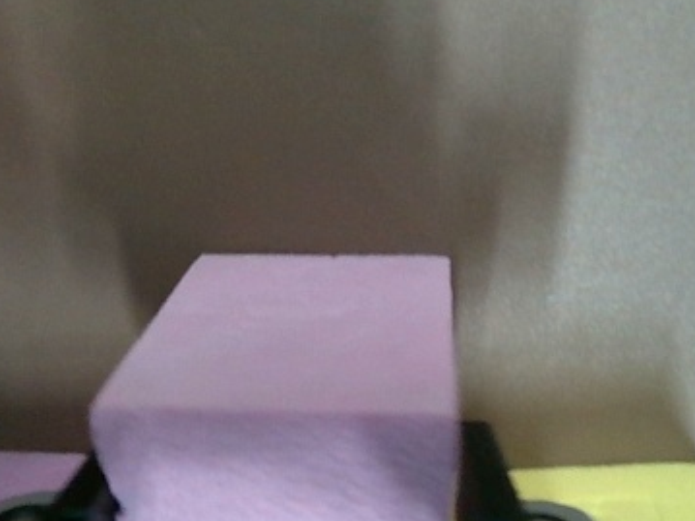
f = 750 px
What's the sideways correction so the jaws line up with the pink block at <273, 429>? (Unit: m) 0.002 metres to the left.
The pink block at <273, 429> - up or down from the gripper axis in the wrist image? Up.
